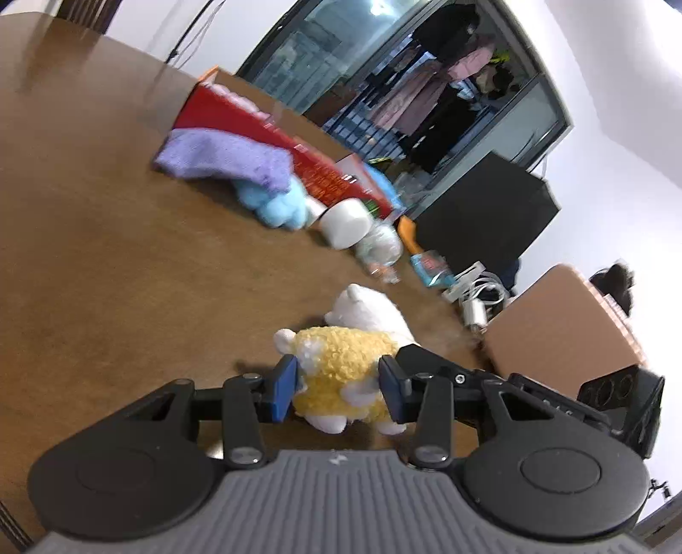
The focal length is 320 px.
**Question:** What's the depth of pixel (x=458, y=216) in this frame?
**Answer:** Looks like 714 millimeters.

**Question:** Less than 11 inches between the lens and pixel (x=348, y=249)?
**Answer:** No

